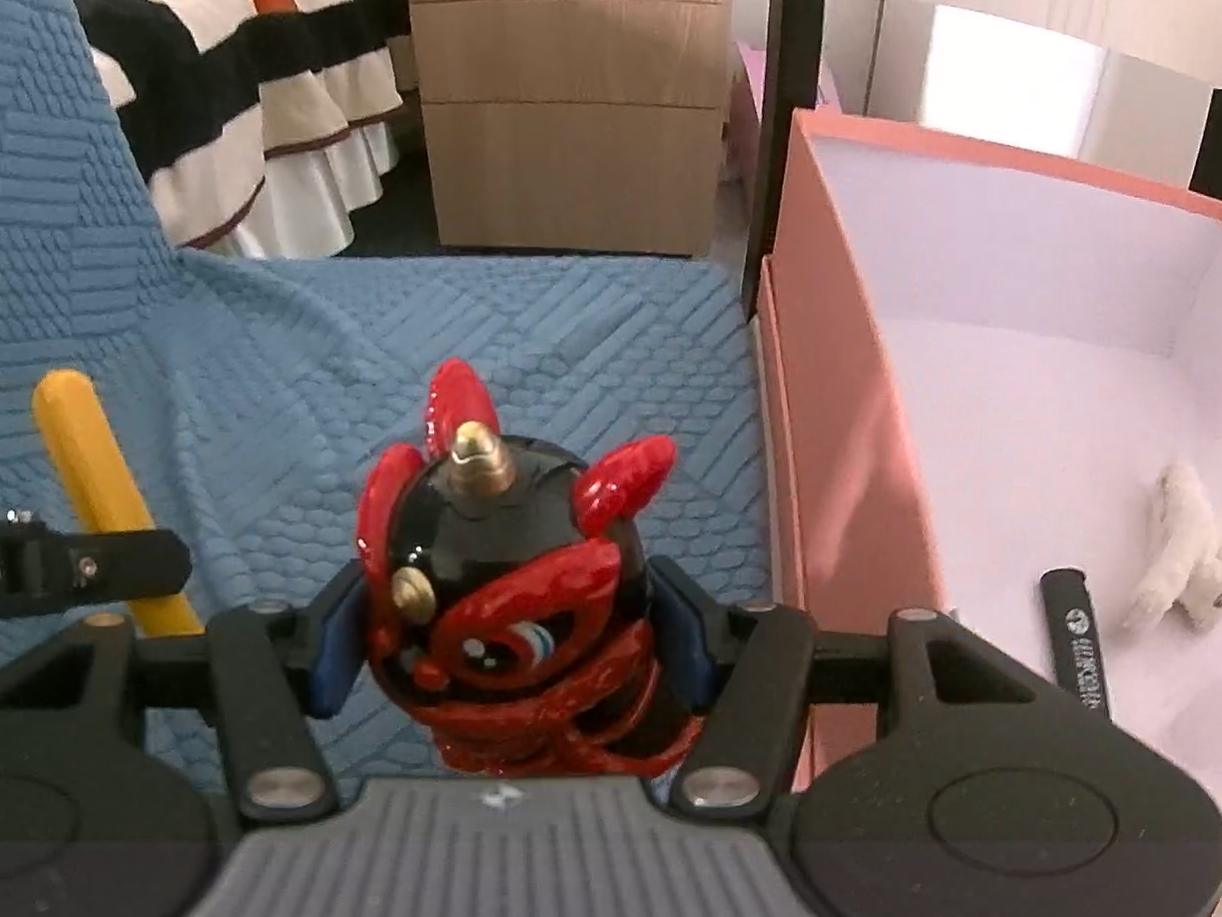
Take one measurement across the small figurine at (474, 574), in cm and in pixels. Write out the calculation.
Real span: about 4.4 cm
Opposite edges: (369, 584), (644, 560)
Apparent span = sqrt((644 - 369)^2 + (584 - 560)^2) = 276 px
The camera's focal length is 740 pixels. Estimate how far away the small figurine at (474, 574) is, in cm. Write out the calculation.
Distance = focal length * real span / apparent span = 740 * 4.4 / 276 = 11.8 cm
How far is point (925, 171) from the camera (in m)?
0.319
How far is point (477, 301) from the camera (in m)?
0.415
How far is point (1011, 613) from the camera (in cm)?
24.6
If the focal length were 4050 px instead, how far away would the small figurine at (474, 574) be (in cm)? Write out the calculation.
Distance = focal length * real span / apparent span = 4050 * 4.4 / 276 = 64.6 cm
